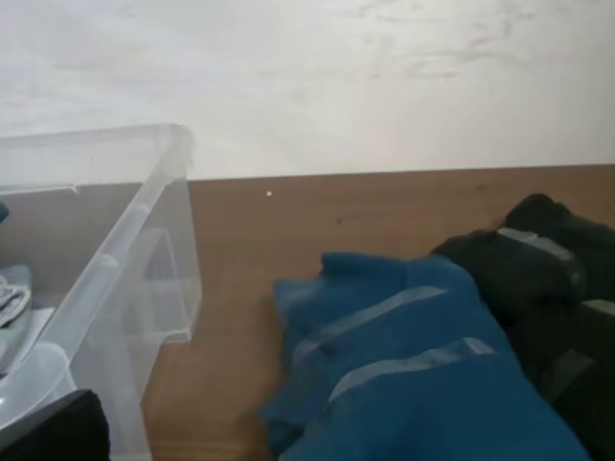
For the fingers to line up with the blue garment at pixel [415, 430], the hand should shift 0.025m right.
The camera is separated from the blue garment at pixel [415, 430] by 0.200m.
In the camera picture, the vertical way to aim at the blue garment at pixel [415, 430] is down.
